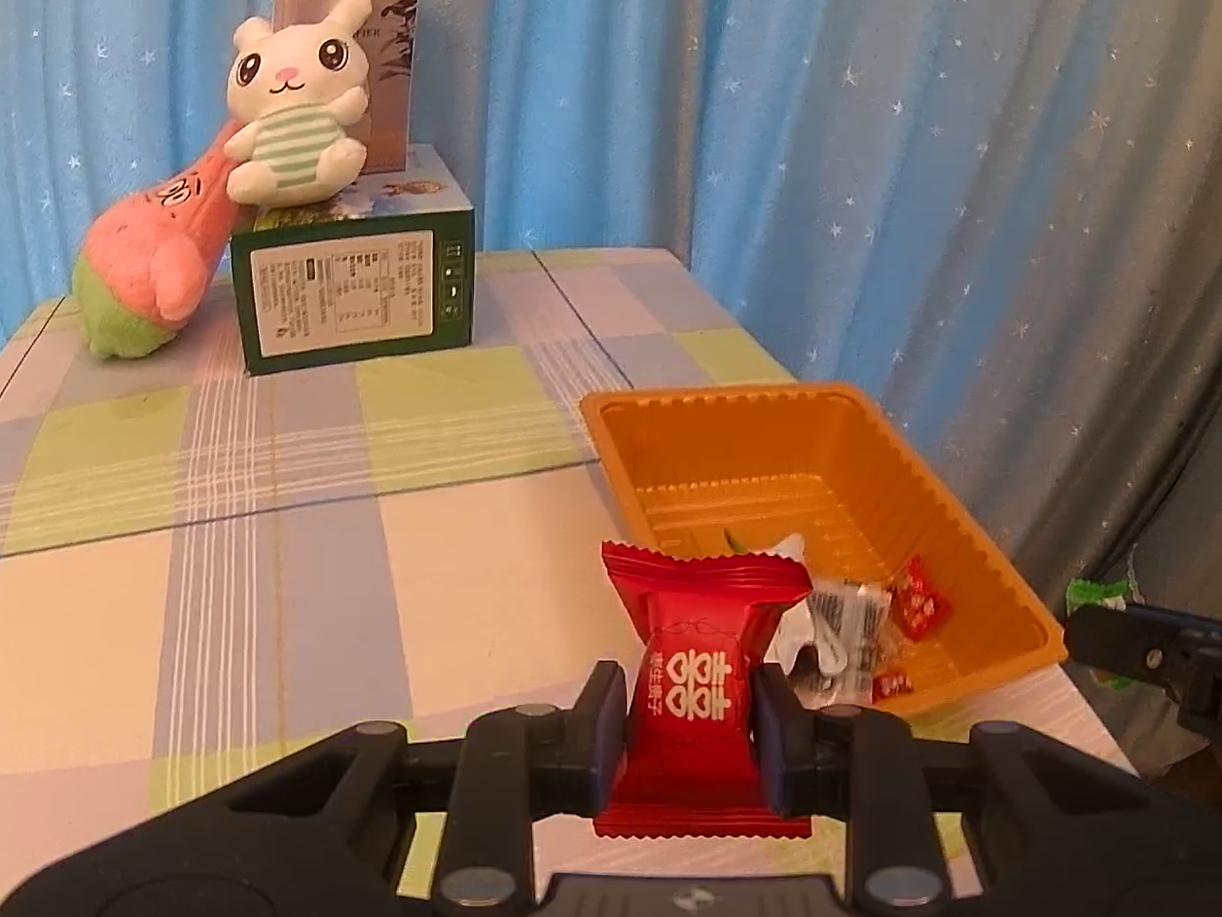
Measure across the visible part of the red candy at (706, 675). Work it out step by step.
Real size: about 5.7 cm
Endpoints: (701, 834), (710, 558)
Apparent size = sqrt((710 - 701)^2 + (834 - 558)^2) = 276 px
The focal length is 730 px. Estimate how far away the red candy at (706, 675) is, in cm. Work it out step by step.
Depth = focal length * real size / apparent size = 730 * 5.7 / 276 = 15.1 cm
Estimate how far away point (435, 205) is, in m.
0.537
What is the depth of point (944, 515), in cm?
45.0
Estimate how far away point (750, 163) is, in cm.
88.9
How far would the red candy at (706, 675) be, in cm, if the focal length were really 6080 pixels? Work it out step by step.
Depth = focal length * real size / apparent size = 6080 * 5.7 / 276 = 125.6 cm
